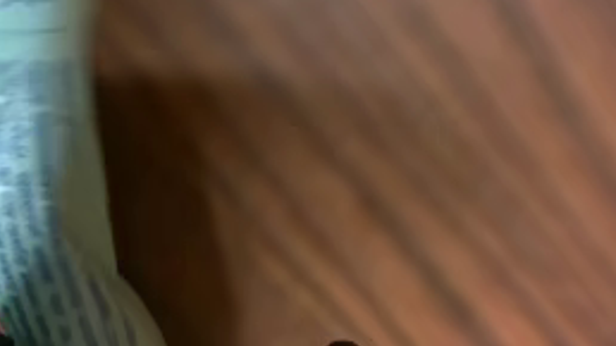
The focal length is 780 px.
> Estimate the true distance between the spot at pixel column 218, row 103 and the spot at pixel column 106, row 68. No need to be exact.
16 mm
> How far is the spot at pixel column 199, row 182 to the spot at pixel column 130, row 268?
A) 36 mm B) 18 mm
B) 18 mm
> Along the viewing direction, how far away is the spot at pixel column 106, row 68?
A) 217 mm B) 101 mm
B) 101 mm
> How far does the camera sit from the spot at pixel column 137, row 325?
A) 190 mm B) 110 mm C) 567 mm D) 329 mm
B) 110 mm
